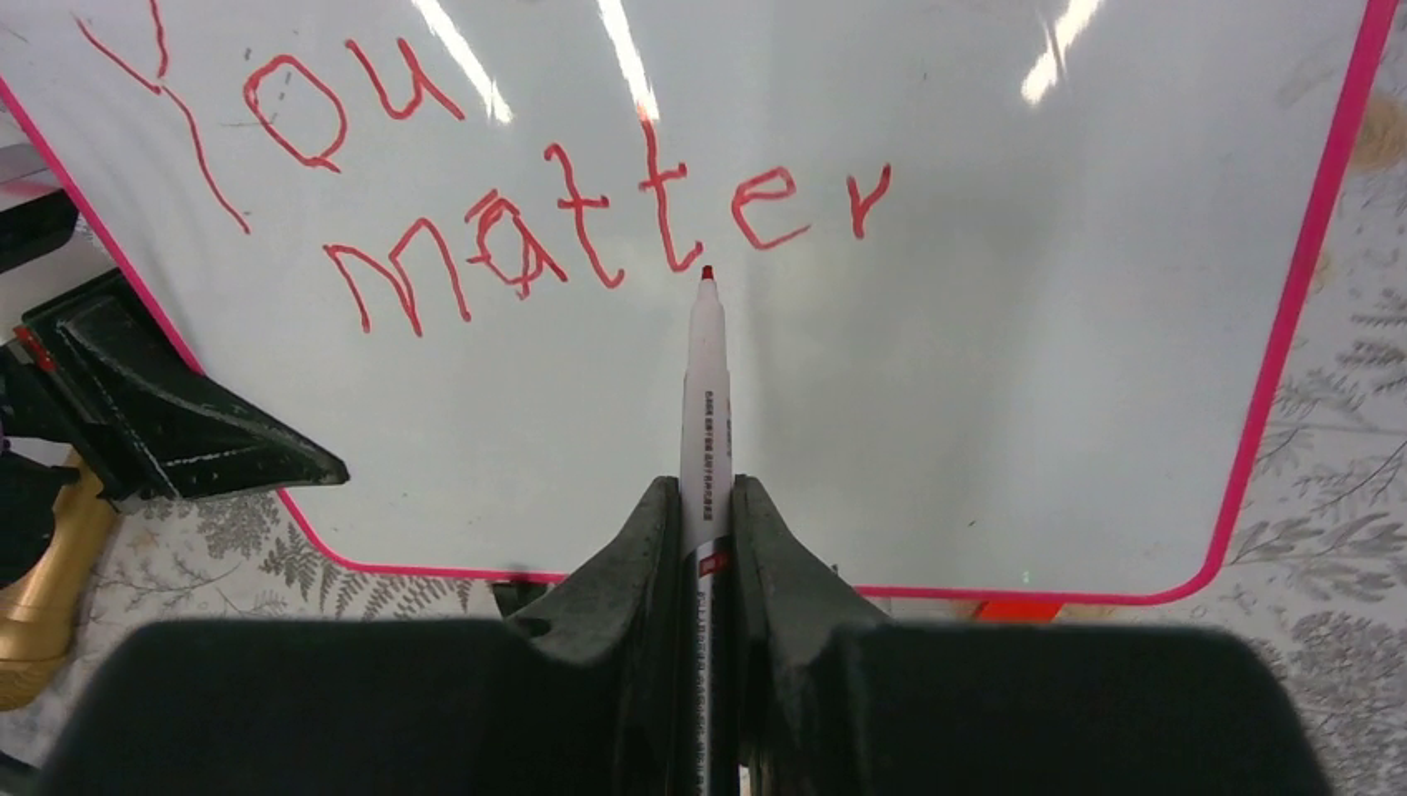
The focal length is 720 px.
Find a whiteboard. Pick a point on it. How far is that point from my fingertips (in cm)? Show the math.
Where the fingertips would meet: at (706, 495), depth ~ 14.9 cm
Whiteboard: at (984, 189), depth ~ 20.4 cm
Forward = object depth - fingertip depth = 20.4 - 14.9 = 5.5 cm
Right of the fingertips ~ 7.9 cm
Down from the fingertips ~ -8.0 cm
Straight-line distance = sqrt(forward**2 + right**2 + down**2) = sqrt(5.5**2 + 7.9**2 + (-8.0)**2) = 12.5 cm
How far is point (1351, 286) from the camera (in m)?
0.313
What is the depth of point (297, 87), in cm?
22.9
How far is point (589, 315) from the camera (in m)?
0.258
